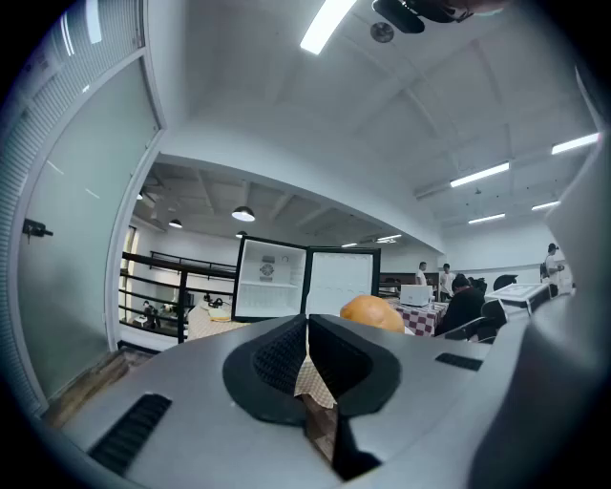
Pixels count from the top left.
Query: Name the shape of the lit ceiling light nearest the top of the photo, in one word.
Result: Rectangular
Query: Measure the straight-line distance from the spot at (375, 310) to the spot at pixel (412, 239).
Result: 426.5 cm
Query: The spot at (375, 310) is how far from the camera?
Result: 15.8 cm
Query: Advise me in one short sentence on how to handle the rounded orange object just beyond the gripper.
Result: Grip it gently around its sides so that it doesn't get squashed or roll away.
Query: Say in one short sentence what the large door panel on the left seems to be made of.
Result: It seems to be made of frosted glass.
